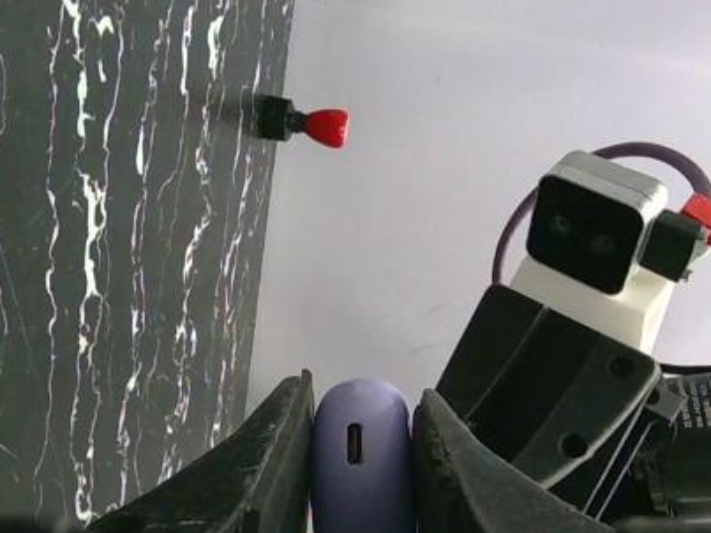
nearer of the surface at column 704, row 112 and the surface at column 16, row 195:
The surface at column 16, row 195
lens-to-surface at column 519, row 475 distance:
4 inches
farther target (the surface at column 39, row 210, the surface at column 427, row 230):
The surface at column 427, row 230
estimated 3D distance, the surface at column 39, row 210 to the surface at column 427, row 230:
20 inches
